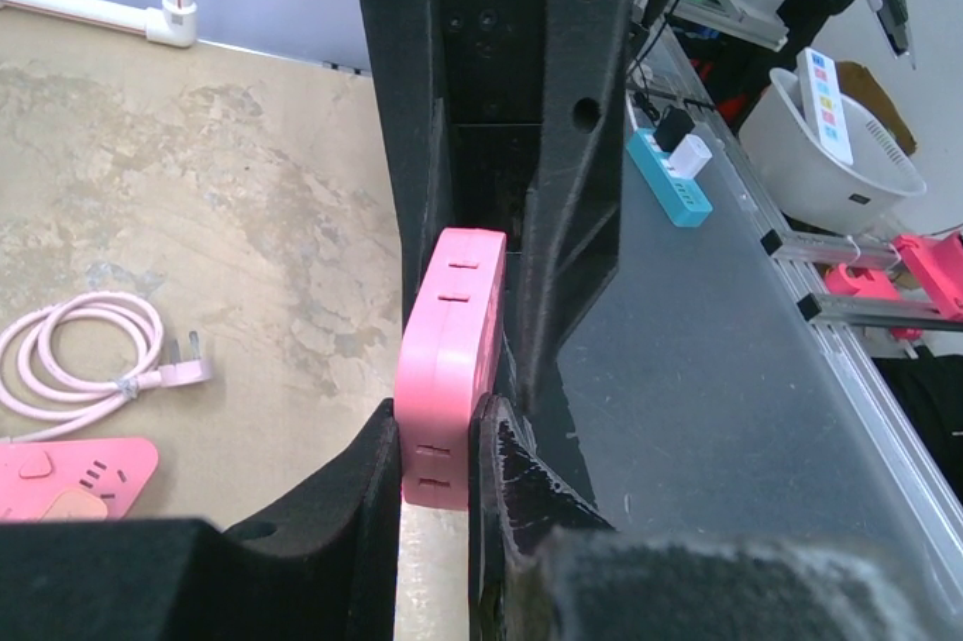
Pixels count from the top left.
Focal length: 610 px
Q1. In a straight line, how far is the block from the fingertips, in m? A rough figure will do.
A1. The fingertips are 0.03 m from the block.

